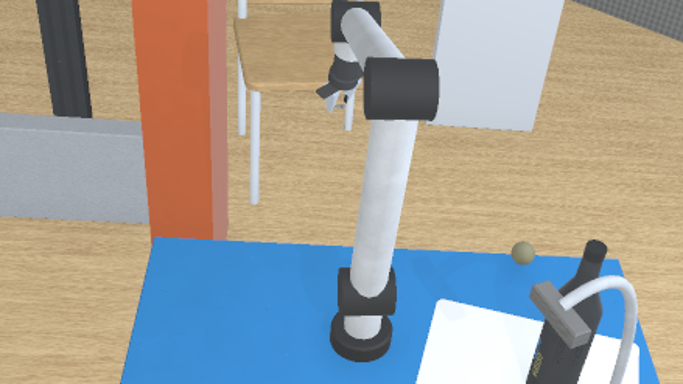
Measured from the camera, point 341,38 is 5 feet away.
The bottle at pixel 551,352 and point 341,38 are 2 feet apart.
In camera coordinates, the bottle at pixel 551,352 has a depth of 4 feet.
Weighing point 567,349 against point 349,240 for camera distance, the nearer is point 567,349.
From where the picture was taken, point 36,364 is about 8 feet away.
